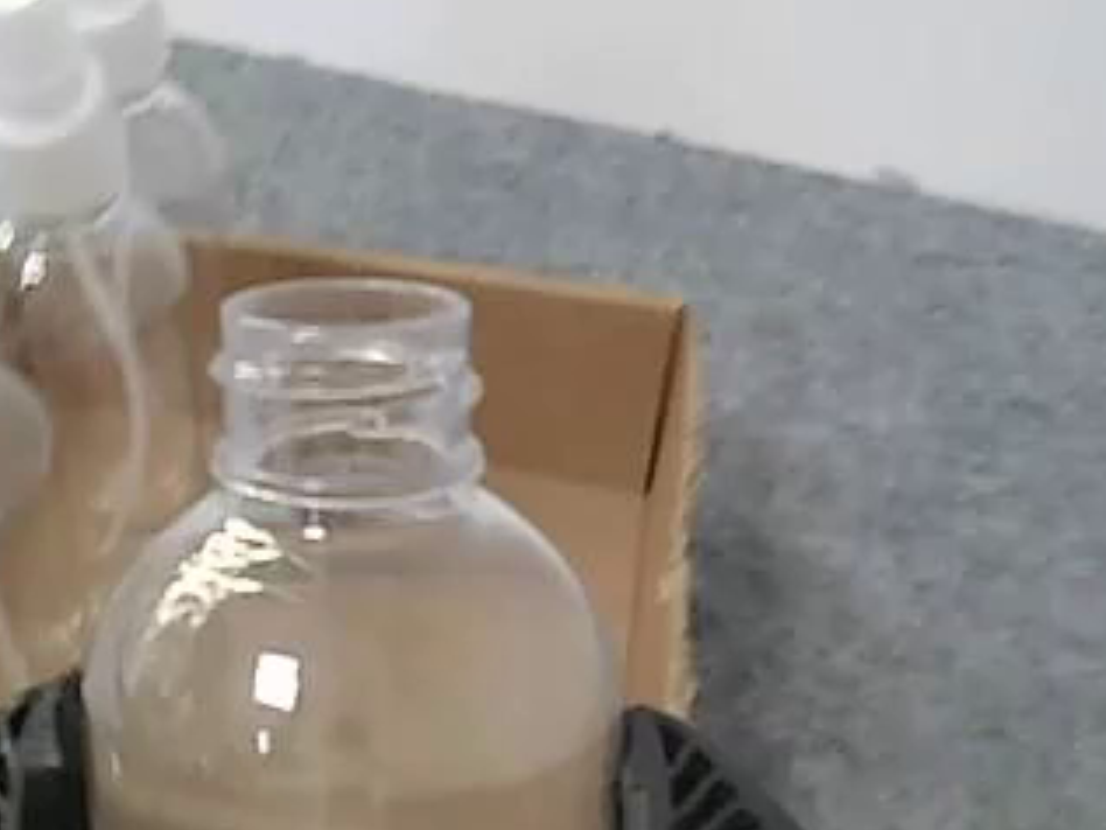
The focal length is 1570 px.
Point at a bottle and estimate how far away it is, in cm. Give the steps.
Position in the image: (351, 670)
Endpoints: (92, 768), (607, 768)
Apparent span = 607 - 92 = 515 px
Real span ~ 3.9 cm
Distance from the camera = focal length * real span / apparent span = 1570 * 3.9 / 515 = 11.9 cm
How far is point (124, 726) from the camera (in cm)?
11.8
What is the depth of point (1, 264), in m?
0.260
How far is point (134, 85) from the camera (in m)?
0.285
